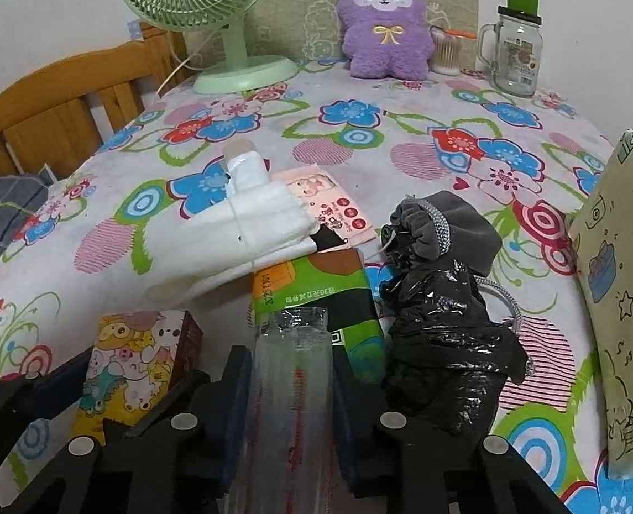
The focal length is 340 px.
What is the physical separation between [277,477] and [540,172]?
319 mm

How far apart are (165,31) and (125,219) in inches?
18.85

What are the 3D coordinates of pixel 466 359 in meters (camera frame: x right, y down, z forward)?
(0.053, 0.035, 0.107)

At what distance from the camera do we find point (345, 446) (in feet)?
0.243

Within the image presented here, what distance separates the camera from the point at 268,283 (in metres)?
0.158

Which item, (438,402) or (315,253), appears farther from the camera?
(315,253)

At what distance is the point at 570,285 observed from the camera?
172mm

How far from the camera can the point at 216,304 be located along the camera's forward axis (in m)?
0.179

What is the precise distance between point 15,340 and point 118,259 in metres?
0.100

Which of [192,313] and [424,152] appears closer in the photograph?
[192,313]

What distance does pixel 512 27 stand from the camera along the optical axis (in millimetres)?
356

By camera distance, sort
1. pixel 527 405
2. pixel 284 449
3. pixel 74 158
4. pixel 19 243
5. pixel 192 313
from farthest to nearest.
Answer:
1. pixel 74 158
2. pixel 19 243
3. pixel 192 313
4. pixel 527 405
5. pixel 284 449

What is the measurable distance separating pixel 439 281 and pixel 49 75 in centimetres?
91.2

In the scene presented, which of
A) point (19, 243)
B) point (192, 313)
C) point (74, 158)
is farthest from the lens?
point (74, 158)

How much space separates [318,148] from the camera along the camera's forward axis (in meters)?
0.294

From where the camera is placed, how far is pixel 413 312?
0.124m

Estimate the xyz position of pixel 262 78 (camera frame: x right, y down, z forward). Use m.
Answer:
(-0.074, -0.266, 0.452)

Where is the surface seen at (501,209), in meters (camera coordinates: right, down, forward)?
(0.137, -0.036, 0.224)

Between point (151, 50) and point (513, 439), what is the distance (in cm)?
74.9

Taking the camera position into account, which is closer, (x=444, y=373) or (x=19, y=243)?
(x=444, y=373)

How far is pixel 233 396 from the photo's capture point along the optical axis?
0.086 meters

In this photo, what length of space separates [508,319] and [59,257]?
0.316 meters

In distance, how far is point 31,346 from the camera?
0.158 m
